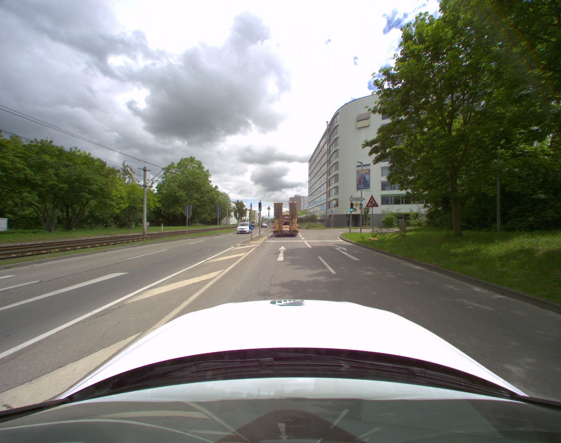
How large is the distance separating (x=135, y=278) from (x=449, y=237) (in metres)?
12.3

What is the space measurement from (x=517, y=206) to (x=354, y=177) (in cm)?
3764

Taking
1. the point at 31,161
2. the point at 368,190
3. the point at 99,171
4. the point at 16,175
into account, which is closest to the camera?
the point at 16,175

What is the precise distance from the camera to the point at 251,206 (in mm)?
73089

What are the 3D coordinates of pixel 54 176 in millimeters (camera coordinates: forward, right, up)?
(18317, -20089, 3796)

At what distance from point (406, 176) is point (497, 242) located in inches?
226

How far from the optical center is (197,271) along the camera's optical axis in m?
6.70

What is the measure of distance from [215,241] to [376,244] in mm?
11735

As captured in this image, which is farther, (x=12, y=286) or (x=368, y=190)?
(x=368, y=190)

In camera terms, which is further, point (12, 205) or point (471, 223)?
point (12, 205)

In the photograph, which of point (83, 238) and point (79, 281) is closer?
point (79, 281)

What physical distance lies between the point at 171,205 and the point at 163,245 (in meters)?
41.9

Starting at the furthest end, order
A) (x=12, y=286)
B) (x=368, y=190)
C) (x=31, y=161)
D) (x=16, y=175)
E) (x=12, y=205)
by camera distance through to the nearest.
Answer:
(x=368, y=190), (x=12, y=205), (x=31, y=161), (x=16, y=175), (x=12, y=286)

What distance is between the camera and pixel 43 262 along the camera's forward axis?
8.25m

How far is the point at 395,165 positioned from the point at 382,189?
41365mm

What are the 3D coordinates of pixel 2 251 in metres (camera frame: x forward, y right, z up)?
(11.71, -15.71, -1.69)

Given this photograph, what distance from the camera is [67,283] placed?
17.9 feet

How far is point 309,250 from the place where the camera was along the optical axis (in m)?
11.2

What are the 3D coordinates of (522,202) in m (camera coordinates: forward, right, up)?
(13.78, 15.65, 1.15)

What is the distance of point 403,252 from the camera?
8.90m

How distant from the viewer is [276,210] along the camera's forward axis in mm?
20425

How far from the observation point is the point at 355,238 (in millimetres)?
15165

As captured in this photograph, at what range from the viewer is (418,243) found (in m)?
10.3
